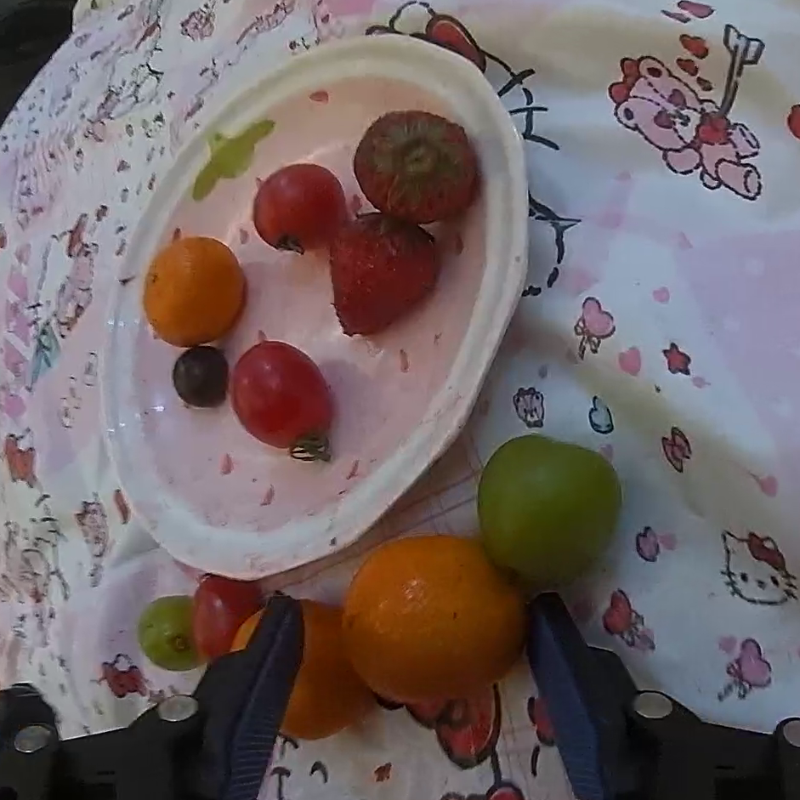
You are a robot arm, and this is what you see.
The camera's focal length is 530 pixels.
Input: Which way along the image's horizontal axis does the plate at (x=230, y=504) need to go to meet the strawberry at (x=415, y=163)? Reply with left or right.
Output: Right
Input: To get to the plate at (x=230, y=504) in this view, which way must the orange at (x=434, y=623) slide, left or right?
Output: Left
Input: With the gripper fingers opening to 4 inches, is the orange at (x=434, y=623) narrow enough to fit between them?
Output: Yes
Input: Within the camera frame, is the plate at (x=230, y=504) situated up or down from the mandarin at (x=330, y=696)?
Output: Up
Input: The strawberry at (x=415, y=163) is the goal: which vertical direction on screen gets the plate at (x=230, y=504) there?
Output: Up
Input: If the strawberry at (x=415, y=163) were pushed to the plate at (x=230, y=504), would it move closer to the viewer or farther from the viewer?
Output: Farther
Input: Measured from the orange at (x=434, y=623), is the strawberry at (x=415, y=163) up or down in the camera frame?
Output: Up
